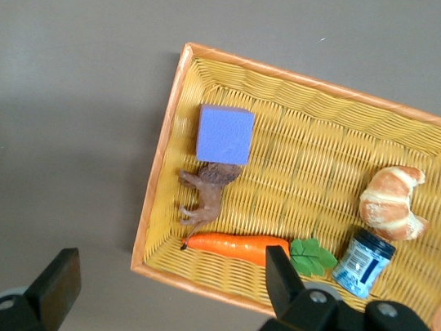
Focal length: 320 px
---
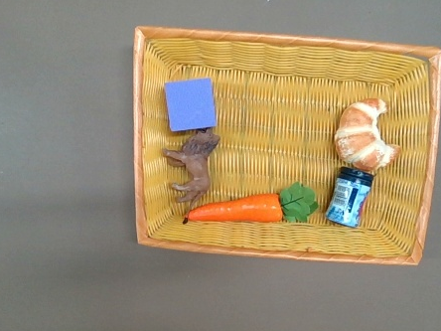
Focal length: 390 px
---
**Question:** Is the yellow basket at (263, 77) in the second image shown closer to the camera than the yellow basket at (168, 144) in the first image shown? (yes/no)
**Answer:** No.

